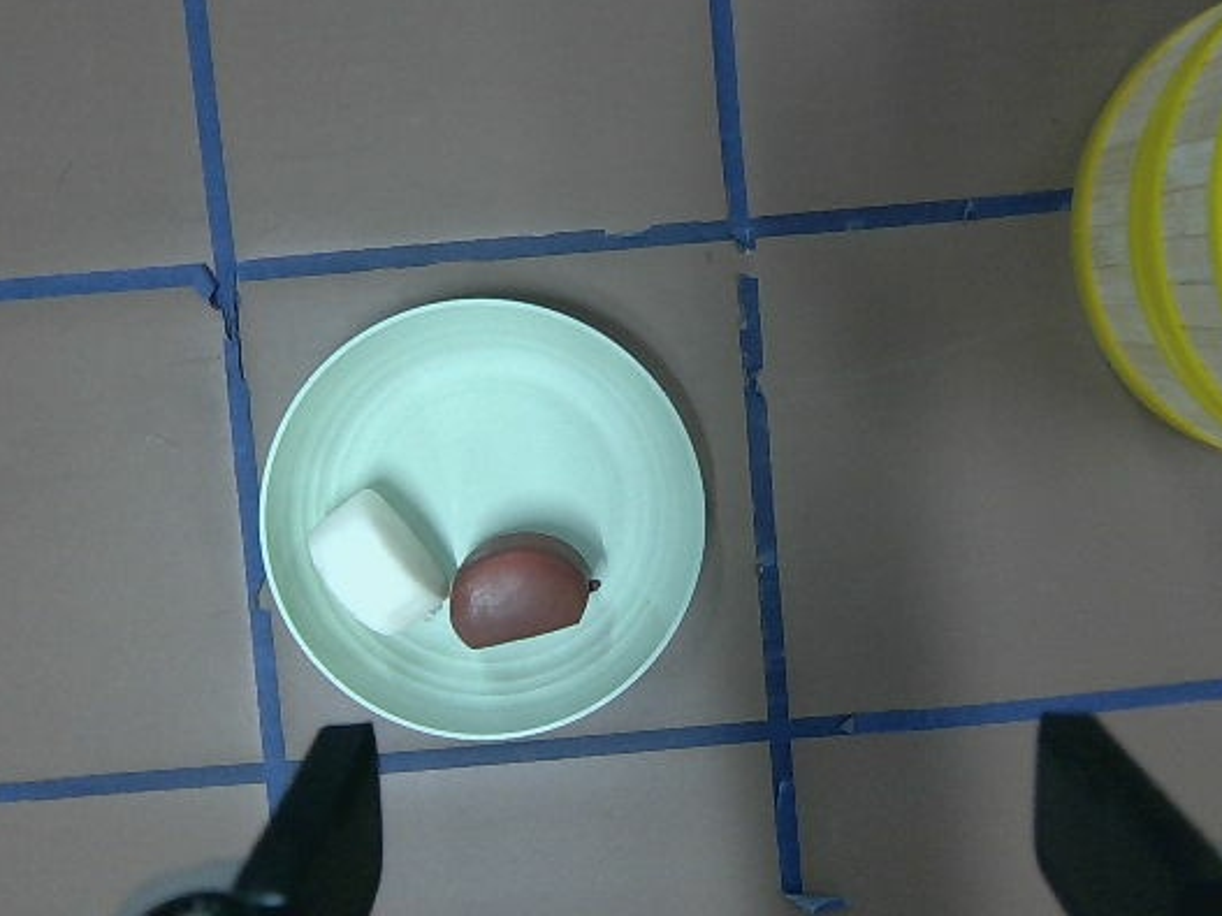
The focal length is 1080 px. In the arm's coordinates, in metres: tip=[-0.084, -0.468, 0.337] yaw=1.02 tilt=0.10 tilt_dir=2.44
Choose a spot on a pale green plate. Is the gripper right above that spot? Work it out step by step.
Pale green plate: pixel (495, 416)
Going straight down, the gripper lands at: (639, 478)
Gap right in the image ≈ -0.068 m
Gap up in the image ≈ 0.030 m
Image right, in the arm's axes = (cos(yaw), sin(yaw)) = (cos(1.02), sin(1.02)) = (0.523, 0.852)
Image up, in the arm's axes = (-sin(yaw), cos(yaw)) = (-0.852, 0.523)
Move = gap right · image right + gap up · image up = -0.068 · (0.523, 0.852) + 0.030 · (-0.852, 0.523) = (-0.061, -0.042) m
New position = tip + move = (-0.084, -0.468) + (-0.061, -0.042) = (-0.145, -0.510) m
Distance to move = √((-0.061)² + (-0.042)²) = 0.074 m
Lined up (within 0.02 m)? 0.074 ≥ 0.02, so no
